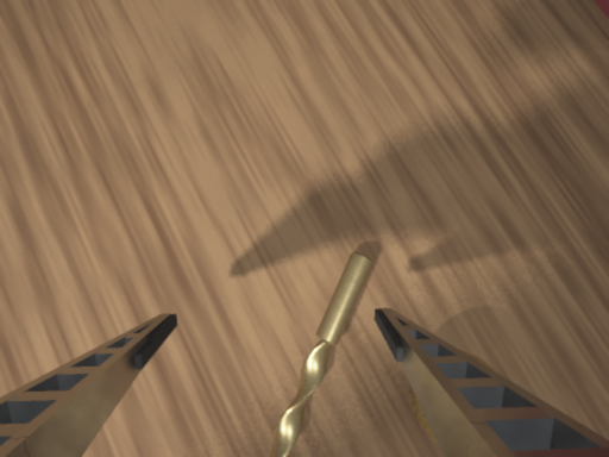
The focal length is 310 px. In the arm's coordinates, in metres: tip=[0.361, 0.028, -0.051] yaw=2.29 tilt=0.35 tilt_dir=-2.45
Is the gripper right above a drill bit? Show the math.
Drill bit: pixel (321, 352)
Spot straight below the gripper: (280, 310)
Offset right in the picture ~ 0.020 m
Offset up in the picture ~ -0.020 m
Picture right, in the arm's axes = (cos(yaw), sin(yaw)) = (cos(2.29), sin(2.29)) = (-0.659, 0.752)
Picture up, in the arm's axes = (-sin(yaw), cos(yaw)) = (-0.752, -0.659)
Move = offset right * picture right + offset up * picture up = 0.020 * (-0.659, 0.752) + (-0.020) * (-0.752, -0.659) = (0.002, 0.028) m
New position = tip + move = (0.361, 0.028) + (0.002, 0.028) = (0.363, 0.056) m
Length of the move = sqrt(0.002**2 + 0.028**2) = 0.028 m
Lined up (within 0.02 m)? 0.028 >= 0.02, so no
